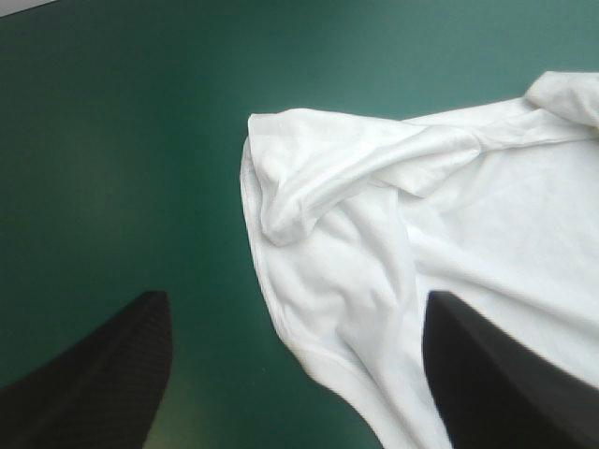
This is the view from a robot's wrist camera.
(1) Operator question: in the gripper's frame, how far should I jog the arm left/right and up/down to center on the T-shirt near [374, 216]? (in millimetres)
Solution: Right 64 millimetres; down 70 millimetres.
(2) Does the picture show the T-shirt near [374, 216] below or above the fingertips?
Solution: Above.
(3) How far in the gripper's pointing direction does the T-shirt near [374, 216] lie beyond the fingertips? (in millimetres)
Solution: 238 millimetres.
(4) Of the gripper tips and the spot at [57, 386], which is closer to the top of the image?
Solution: The gripper tips.
